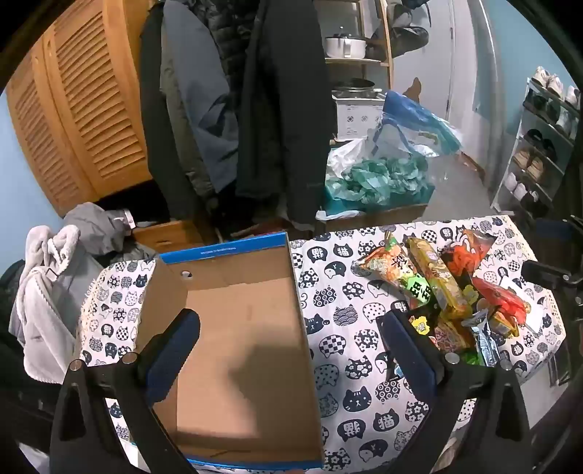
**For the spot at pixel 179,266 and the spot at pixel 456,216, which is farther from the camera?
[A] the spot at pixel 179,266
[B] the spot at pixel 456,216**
B

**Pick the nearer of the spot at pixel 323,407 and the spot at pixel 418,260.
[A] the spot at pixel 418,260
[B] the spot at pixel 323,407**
B

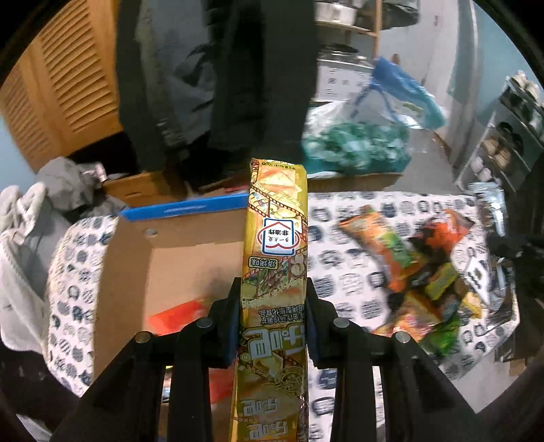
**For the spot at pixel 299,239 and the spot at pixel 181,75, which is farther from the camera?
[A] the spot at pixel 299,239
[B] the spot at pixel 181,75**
B

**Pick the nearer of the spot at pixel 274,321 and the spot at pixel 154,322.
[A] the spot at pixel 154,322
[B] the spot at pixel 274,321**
B

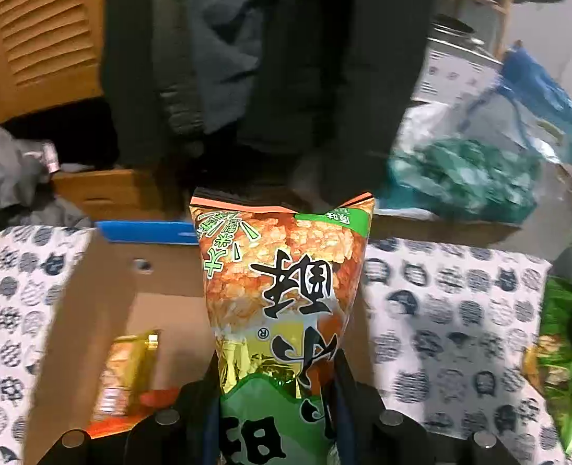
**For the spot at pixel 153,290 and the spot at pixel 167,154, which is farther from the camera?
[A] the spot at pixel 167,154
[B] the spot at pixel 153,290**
A

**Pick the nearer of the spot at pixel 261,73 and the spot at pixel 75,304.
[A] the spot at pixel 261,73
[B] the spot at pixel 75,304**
B

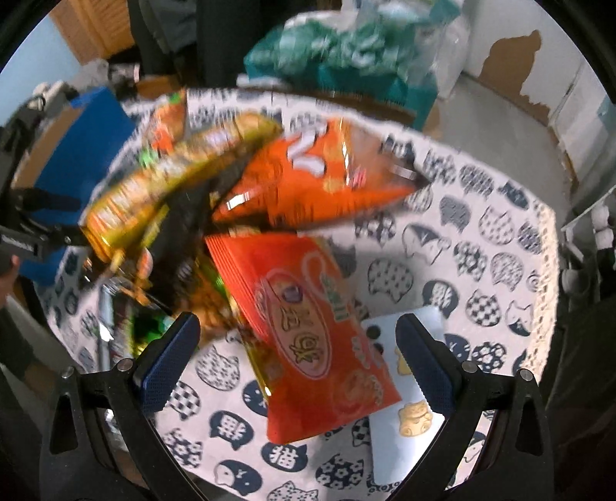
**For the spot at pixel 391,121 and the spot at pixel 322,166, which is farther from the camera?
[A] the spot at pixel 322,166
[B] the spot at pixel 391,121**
B

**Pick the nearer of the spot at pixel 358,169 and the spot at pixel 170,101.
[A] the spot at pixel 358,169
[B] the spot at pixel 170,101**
A

